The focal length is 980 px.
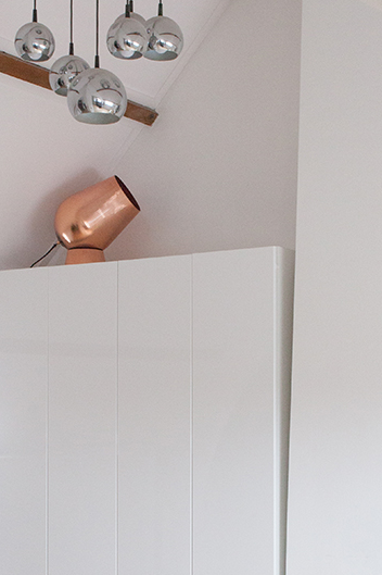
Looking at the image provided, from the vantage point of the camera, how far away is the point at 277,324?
3833 millimetres

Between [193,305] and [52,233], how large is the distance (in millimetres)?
1381

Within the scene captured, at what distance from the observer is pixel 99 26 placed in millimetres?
4626

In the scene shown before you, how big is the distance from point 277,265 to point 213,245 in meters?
1.02

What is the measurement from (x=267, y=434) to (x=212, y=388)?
31 cm

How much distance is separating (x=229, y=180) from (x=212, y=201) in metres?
0.13

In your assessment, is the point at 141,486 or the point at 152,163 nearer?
the point at 141,486

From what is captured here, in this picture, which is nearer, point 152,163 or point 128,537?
point 128,537

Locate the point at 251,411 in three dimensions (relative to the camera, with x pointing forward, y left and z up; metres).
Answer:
(3.85, -0.24, -0.49)

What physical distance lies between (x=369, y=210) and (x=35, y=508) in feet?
6.71

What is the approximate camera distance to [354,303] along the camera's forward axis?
367 cm

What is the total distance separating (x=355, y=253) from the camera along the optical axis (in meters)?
3.68

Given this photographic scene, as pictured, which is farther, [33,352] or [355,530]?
[33,352]

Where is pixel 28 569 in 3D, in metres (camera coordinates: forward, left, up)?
(4.45, 0.75, -1.30)

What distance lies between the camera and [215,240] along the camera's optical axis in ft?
15.8

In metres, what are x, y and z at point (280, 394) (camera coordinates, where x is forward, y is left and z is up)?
(3.83, -0.35, -0.42)

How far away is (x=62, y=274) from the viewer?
448 cm

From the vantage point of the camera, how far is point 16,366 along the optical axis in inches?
181

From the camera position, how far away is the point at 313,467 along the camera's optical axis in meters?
3.70

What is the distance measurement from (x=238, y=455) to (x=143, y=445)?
1.55 feet

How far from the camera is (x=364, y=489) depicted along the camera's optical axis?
3580 mm
